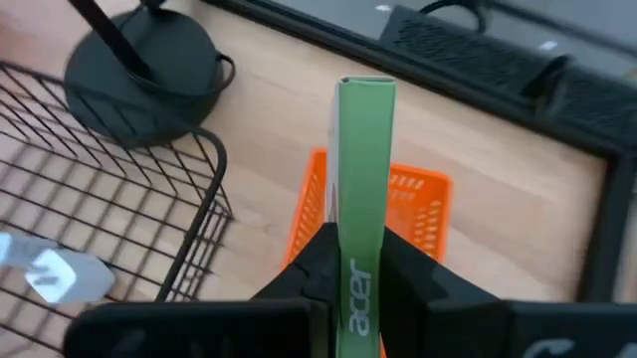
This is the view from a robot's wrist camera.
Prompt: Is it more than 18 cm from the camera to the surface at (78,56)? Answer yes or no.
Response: yes

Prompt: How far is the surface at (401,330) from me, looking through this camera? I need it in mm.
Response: 69 mm, roughly.

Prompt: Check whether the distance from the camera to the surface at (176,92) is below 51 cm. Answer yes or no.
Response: yes

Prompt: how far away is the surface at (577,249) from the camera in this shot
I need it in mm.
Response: About 291 mm from the camera.

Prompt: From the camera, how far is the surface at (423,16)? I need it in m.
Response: That's 0.350 m.

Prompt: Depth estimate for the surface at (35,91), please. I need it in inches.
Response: It's 13.7 in away.

